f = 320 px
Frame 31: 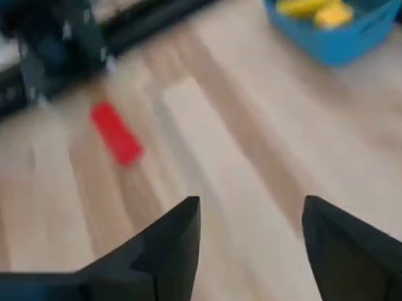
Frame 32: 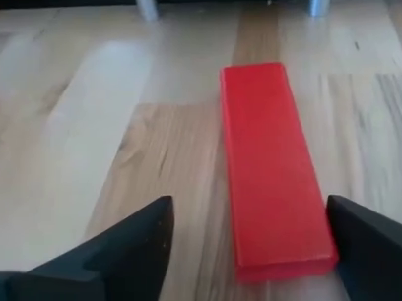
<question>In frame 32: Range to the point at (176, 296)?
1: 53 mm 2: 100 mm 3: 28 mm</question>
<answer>2: 100 mm</answer>
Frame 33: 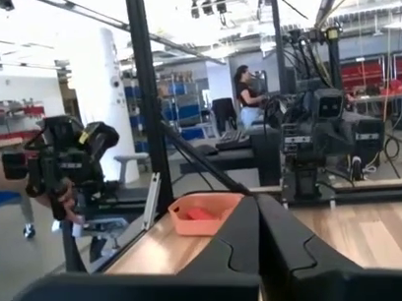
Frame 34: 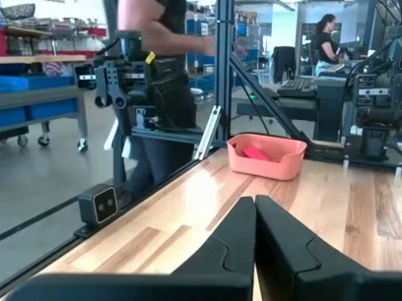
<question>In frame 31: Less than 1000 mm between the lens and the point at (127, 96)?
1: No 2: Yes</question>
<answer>2: Yes</answer>
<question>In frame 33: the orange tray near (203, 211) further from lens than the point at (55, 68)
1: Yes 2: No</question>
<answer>2: No</answer>
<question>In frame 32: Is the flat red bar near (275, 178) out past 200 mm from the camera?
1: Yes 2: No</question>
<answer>2: No</answer>
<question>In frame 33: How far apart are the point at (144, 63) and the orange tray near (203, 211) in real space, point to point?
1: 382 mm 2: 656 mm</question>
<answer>1: 382 mm</answer>
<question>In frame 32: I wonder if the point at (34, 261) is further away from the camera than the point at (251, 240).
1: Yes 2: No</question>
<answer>1: Yes</answer>
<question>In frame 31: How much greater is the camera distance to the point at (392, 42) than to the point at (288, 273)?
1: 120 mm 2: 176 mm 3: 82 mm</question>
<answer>3: 82 mm</answer>
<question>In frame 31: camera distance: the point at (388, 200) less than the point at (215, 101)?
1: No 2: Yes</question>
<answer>2: Yes</answer>
